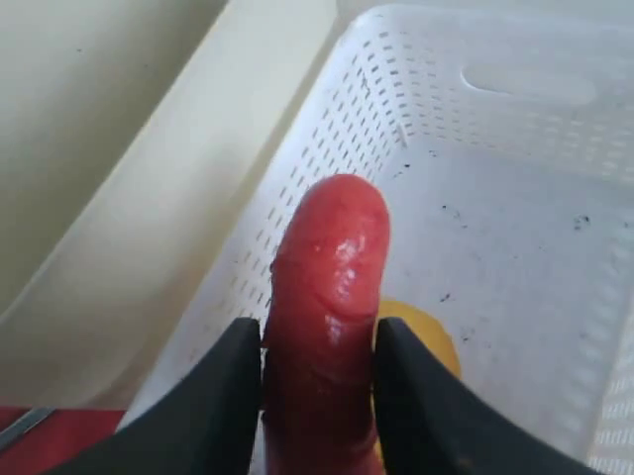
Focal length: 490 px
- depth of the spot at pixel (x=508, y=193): 245 millimetres
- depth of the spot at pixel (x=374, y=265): 108 millimetres
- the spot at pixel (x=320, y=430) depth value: 99 millimetres
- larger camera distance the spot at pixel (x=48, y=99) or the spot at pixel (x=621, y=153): The spot at pixel (x=48, y=99)
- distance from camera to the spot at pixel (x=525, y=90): 210 millimetres
